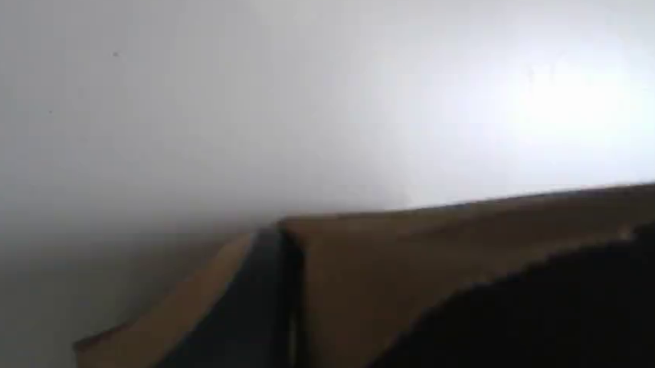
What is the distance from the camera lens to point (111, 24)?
279 mm

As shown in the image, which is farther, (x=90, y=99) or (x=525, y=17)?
(x=525, y=17)

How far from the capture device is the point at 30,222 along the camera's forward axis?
0.27 meters

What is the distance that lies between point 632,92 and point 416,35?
0.578ft

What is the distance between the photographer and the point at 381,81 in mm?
350

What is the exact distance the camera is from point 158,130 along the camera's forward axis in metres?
0.29

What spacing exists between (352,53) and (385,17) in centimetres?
2.9

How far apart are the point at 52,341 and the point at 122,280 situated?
0.111 ft

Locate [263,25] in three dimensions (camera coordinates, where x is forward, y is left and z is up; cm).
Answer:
(31.5, 3.0, 7.4)

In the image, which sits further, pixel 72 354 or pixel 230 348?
pixel 72 354

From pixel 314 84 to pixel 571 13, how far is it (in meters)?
0.19

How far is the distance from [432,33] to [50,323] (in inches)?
9.18

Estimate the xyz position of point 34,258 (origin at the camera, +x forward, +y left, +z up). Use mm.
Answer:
(266, 113, -29)

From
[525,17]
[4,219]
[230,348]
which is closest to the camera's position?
[230,348]

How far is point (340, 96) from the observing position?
0.34 meters

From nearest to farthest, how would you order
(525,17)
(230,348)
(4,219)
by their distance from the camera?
1. (230,348)
2. (4,219)
3. (525,17)

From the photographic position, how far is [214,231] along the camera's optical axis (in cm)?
30.5

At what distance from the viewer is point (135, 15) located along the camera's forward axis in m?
0.28

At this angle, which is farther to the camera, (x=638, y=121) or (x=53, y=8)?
(x=638, y=121)

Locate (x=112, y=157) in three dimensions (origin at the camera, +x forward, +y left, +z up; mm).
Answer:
(280, 88, 11)

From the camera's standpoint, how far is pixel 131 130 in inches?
11.17

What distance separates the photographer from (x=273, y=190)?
31.9 centimetres

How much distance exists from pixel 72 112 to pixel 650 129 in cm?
36.8
